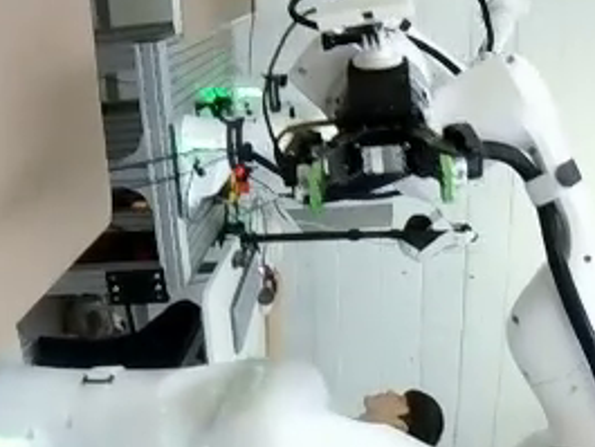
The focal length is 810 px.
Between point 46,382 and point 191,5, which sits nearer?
point 46,382

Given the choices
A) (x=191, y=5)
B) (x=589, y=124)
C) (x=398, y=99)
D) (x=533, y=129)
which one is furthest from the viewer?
(x=589, y=124)

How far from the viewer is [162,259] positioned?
1.899 meters

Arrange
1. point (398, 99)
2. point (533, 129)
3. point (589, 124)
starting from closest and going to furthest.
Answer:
point (398, 99)
point (533, 129)
point (589, 124)

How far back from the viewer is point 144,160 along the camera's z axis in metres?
1.833

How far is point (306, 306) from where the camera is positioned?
3796 mm

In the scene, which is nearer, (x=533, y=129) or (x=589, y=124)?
(x=533, y=129)

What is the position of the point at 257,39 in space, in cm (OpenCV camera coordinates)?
(-15.1, -72.4, 312.6)

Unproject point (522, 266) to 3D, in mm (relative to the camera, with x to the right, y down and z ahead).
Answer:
(1042, 178, 3671)

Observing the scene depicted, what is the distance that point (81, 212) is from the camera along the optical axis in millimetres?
850

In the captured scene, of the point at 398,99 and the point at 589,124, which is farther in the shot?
the point at 589,124

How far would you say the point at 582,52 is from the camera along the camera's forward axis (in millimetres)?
3218

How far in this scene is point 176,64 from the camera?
1.848 meters

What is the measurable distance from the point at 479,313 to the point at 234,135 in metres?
2.213

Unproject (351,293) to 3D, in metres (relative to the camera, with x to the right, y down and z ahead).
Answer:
(0.252, 0.321, 3.769)

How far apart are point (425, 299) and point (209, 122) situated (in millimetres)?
2055

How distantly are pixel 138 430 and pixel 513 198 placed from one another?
3.005 meters

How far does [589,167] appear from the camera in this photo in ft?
11.179

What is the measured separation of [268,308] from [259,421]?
2.170 m

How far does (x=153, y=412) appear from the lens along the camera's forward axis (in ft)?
2.593

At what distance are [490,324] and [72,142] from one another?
322.6 centimetres

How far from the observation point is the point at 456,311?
3772 millimetres

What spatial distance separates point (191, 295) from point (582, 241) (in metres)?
1.350
